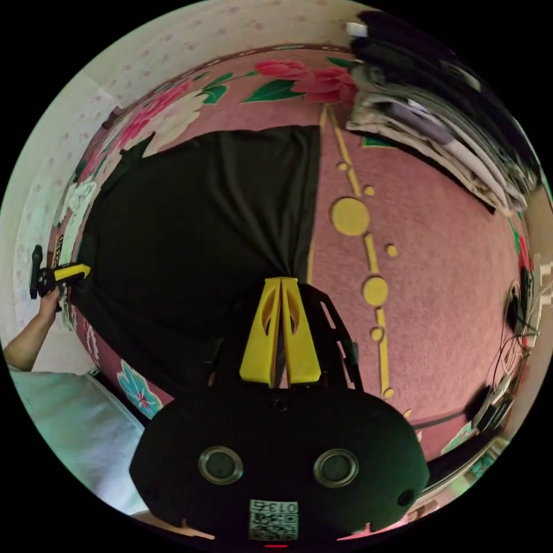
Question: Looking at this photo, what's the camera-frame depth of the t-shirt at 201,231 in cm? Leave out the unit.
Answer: 25.7

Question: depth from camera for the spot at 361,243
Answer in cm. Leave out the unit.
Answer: 21.7

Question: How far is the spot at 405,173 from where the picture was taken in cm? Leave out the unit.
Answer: 21.0

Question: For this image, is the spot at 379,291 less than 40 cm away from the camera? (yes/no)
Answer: Yes

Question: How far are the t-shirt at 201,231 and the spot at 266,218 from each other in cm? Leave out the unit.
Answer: 11.8

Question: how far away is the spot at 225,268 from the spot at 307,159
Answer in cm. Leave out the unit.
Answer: 24.0

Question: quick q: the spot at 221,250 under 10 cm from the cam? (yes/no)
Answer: No

